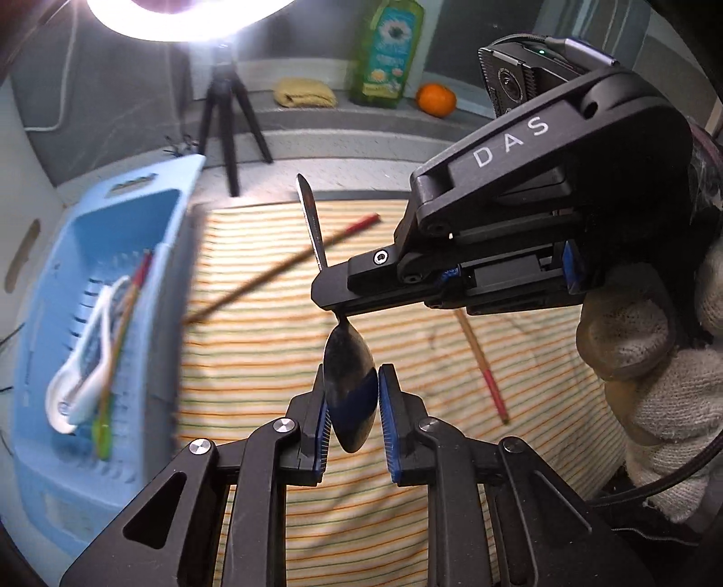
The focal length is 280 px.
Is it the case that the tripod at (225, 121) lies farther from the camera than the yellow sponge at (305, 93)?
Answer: nope
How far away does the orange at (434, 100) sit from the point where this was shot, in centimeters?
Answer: around 37.3 cm
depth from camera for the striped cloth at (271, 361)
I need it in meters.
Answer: around 0.201 m
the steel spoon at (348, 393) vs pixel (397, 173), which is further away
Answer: pixel (397, 173)
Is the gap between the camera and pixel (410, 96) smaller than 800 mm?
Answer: yep
